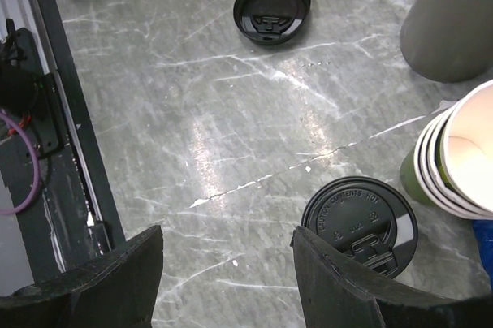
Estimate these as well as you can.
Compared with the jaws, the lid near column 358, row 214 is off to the right.
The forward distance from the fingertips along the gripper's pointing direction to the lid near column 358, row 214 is 6.6cm.
